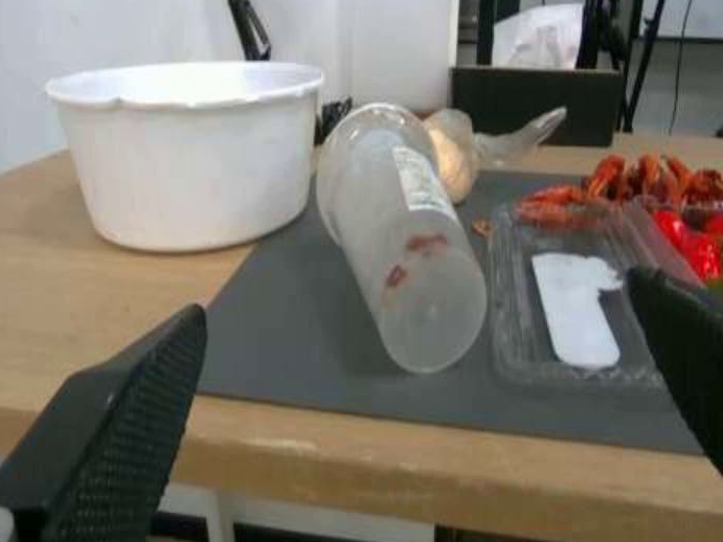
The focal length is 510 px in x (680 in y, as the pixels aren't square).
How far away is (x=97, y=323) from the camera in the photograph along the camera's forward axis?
1.049 ft

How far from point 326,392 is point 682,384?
0.182 m

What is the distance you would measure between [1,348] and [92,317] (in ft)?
0.161

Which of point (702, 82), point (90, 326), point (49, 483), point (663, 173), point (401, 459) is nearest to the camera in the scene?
point (49, 483)

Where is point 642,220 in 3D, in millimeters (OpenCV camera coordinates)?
(201, -27, 358)

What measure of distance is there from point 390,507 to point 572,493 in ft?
0.247

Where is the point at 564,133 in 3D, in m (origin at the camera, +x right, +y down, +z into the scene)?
(0.282, -0.143, 0.698)

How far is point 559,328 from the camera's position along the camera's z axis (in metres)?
0.294

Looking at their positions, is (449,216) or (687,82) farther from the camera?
(687,82)

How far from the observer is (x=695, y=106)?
2512 millimetres

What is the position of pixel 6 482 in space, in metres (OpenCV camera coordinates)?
(-0.050, 0.023, 0.073)

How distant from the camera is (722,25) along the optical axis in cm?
222.9

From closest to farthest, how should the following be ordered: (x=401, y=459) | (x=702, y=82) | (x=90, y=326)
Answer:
(x=401, y=459)
(x=90, y=326)
(x=702, y=82)

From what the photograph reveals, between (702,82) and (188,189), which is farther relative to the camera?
(702,82)

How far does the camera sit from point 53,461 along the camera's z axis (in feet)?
0.248

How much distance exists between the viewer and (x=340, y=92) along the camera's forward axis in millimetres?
825

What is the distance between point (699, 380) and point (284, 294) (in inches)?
10.86

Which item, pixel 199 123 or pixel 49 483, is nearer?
pixel 49 483

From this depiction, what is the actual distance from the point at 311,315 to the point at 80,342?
0.447 ft

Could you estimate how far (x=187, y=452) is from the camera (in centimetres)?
23.6

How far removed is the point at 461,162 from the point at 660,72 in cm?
254.1

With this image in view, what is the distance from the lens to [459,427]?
0.774 ft

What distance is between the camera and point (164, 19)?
2.777ft
